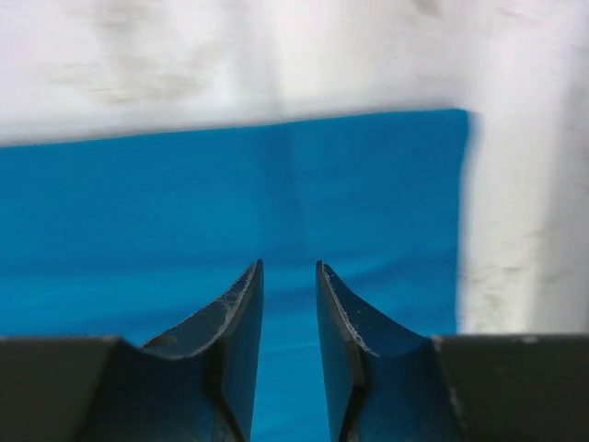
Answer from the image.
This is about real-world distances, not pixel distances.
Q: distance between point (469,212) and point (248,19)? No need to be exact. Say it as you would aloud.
Fifteen centimetres.
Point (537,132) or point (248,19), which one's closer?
Point (248,19).
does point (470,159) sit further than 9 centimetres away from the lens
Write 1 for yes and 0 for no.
1
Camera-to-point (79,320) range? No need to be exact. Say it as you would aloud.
Eighteen centimetres.
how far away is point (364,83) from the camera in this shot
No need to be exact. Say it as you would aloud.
Seventeen centimetres.
